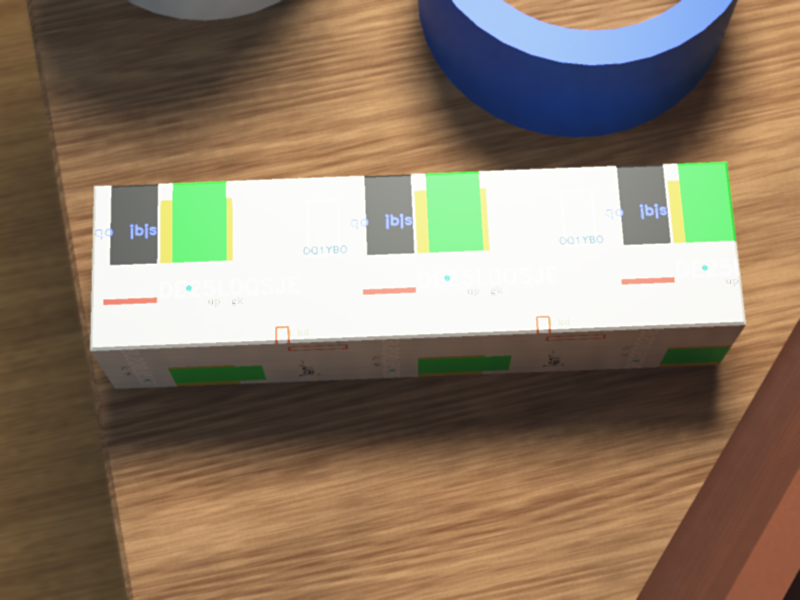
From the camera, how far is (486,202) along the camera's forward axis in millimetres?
431

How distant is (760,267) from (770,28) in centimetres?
8.0

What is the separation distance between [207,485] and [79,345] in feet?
2.73

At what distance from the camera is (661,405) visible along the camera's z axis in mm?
454

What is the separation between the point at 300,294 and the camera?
423 millimetres

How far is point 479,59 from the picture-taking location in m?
0.46

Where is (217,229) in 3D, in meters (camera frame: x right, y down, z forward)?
(-0.050, -0.019, 0.429)

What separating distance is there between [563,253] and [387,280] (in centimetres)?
4.8

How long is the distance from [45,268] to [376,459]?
34.44 inches

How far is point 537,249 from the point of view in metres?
0.43

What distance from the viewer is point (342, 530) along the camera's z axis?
443 mm

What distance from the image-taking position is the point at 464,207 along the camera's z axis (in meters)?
0.43

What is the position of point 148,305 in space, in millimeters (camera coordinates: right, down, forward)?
(-67, 1, 422)

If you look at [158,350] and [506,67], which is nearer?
[158,350]

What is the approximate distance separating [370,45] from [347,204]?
8.0 cm

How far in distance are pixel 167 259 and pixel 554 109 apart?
123 mm

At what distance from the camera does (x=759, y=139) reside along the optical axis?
0.48 meters

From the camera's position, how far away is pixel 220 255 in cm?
42.7

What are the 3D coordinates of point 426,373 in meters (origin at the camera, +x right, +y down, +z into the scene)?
(0.008, 0.021, 0.453)
